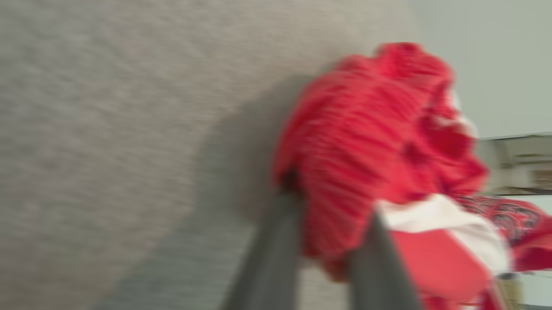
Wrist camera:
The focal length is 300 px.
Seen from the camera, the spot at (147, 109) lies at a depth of 8.4 cm.
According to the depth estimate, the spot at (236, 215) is 10.5 cm from the camera.
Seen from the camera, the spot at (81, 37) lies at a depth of 7.4 cm.
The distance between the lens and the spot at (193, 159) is 9.4 cm.
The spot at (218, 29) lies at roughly 10.0 cm from the camera.
